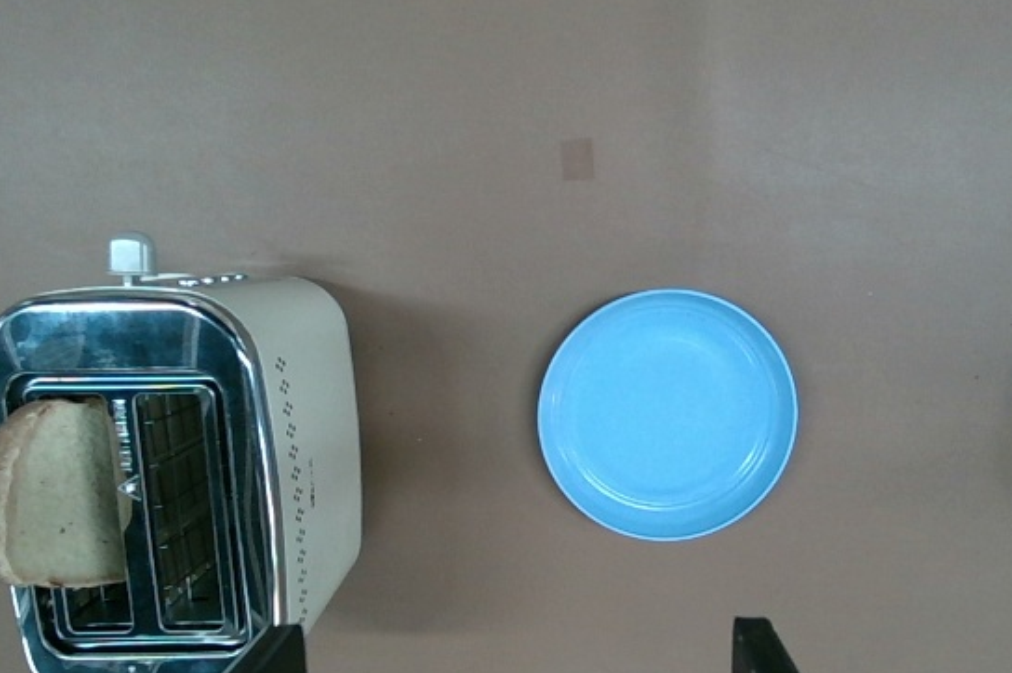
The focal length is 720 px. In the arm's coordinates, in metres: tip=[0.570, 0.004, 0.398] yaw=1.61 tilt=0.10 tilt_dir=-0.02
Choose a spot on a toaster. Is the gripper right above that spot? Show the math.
Toaster: pixel (222, 374)
Where the gripper would land: (558, 351)
Error right in the image ≈ -0.174 m
Error up in the image ≈ 0.020 m, ignoring height (the point only appears below the landing spot because of the viewpoint)
Image right, in the arm's axes = (cos(yaw), sin(yaw)) = (cos(1.61), sin(1.61)) = (-0.039, 0.999)
Image up, in the arm's axes = (-sin(yaw), cos(yaw)) = (-0.999, -0.039)
Move = error right × image right + error up × image up = -0.174 × (-0.039, 0.999) + 0.020 × (-0.999, -0.039) = (-0.013, -0.175) m
Goal = tip + move = (0.570, 0.004) + (-0.013, -0.175) = (0.557, -0.171) m
Length of the move = √((-0.013)² + (-0.175)²) = 0.175 m
Lined up (within 0.02 m)? 0.175 ≥ 0.02, so no
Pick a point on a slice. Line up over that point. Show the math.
Slice: pixel (49, 515)
Where the gripper would land: (558, 351)
Error right in the image ≈ -0.260 m
Error up in the image ≈ -0.048 m
Image right, in the arm's axes = (cos(yaw), sin(yaw)) = (cos(1.61), sin(1.61)) = (-0.039, 0.999)
Image up, in the arm's axes = (-sin(yaw), cos(yaw)) = (-0.999, -0.039)
Move = error right × image right + error up × image up = -0.260 × (-0.039, 0.999) + (-0.048) × (-0.999, -0.039) = (0.058, -0.258) m
Goal = tip + move = (0.570, 0.004) + (0.058, -0.258) = (0.628, -0.254) m
Length of the move = √(0.058² + (-0.258)²) = 0.264 m
Lined up already (within 0.02 m)? 0.264 ≥ 0.02, so no
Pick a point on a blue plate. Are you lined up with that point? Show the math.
Blue plate: pixel (668, 411)
Where the gripper would land: (558, 351)
Error right in the image ≈ 0.085 m
Error up in the image ≈ -0.051 m
Image right, in the arm's axes = (cos(yaw), sin(yaw)) = (cos(1.61), sin(1.61)) = (-0.039, 0.999)
Image up, in the arm's axes = (-sin(yaw), cos(yaw)) = (-0.999, -0.039)
Move = error right × image right + error up × image up = 0.085 × (-0.039, 0.999) + (-0.051) × (-0.999, -0.039) = (0.048, 0.087) m
Goal = tip + move = (0.570, 0.004) + (0.048, 0.087) = (0.618, 0.091) m
Length of the move = √(0.048² + 0.087²) = 0.099 m
Lined up (within 0.02 m)? 0.099 ≥ 0.02, so no
